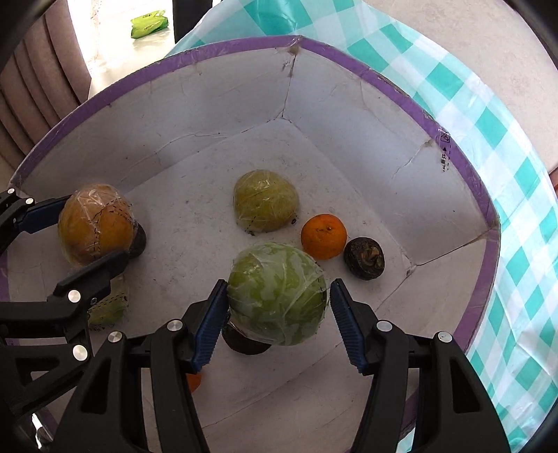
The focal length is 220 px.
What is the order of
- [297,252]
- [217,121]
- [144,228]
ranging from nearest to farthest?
[297,252], [144,228], [217,121]

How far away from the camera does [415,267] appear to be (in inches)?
7.46

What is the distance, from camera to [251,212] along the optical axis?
0.580ft

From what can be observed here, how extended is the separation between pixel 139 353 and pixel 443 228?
0.221m

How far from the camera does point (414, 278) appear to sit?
177 mm

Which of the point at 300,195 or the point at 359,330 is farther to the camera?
the point at 300,195

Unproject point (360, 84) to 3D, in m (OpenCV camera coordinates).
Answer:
(0.071, -0.130, 0.148)

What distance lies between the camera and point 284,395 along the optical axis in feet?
0.434

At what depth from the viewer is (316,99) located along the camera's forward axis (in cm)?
19.4

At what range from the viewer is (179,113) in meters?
0.163

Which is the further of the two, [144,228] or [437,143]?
[144,228]

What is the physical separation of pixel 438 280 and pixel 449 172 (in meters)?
0.086

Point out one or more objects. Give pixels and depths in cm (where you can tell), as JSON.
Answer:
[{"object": "teal-and-white checked cloth", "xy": [506, 139]}, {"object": "wrapped green fruit", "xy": [279, 293], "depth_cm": 9.7}]

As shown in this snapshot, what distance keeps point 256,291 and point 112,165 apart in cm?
18.2

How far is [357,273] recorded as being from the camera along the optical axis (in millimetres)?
175

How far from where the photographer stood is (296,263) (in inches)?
4.24

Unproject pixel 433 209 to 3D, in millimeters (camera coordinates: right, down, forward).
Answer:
(133, -19, 152)

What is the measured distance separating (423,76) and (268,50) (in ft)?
0.936
